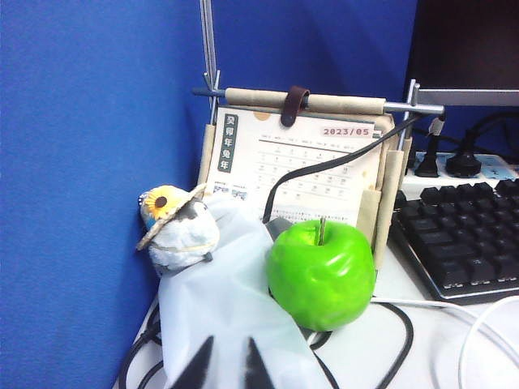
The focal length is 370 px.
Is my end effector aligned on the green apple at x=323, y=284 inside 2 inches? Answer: no
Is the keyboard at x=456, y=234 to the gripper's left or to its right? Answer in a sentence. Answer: The side of the gripper that the keyboard at x=456, y=234 is on is the right.
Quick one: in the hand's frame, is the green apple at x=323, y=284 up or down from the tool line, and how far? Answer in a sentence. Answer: For the arm to point straight at the green apple at x=323, y=284, its up/down shift in gripper coordinates is 3.6 inches down.
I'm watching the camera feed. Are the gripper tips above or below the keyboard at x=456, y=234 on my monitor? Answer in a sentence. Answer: In the image, the gripper tips are below the keyboard at x=456, y=234.
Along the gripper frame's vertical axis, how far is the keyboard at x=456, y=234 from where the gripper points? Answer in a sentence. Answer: The TCP, moving up or down in the end effector's frame to center on the keyboard at x=456, y=234, needs to go 4.6 inches down.
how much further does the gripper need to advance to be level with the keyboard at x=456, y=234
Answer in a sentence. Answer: Counting only the direction the gripper points, the keyboard at x=456, y=234 is ahead of the jaw tips by 8.6 inches.
